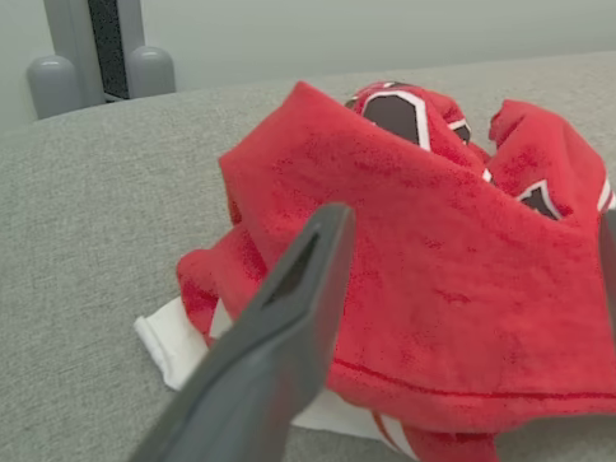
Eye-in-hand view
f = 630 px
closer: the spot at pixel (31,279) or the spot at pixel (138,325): the spot at pixel (138,325)
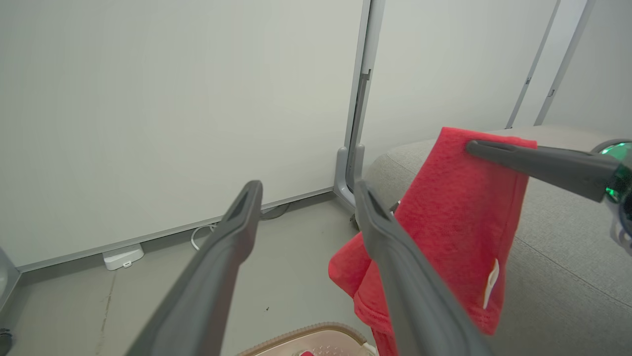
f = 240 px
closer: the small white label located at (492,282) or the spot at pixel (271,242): the small white label located at (492,282)
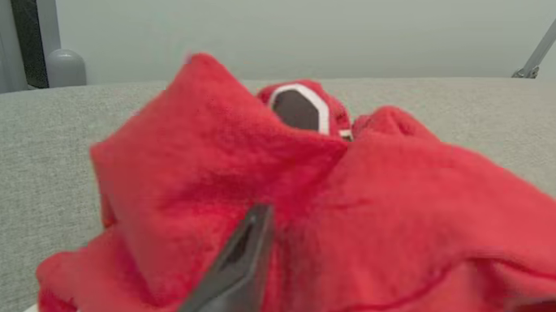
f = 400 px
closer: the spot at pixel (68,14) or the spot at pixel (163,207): the spot at pixel (163,207)
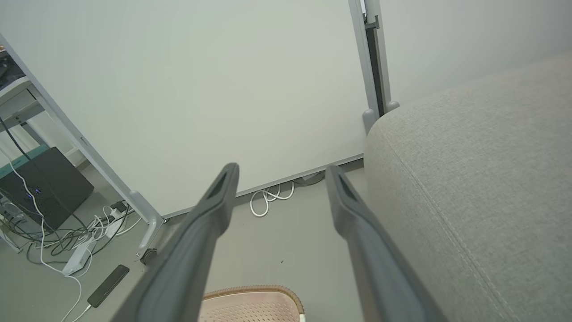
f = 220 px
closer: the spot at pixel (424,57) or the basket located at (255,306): the basket located at (255,306)
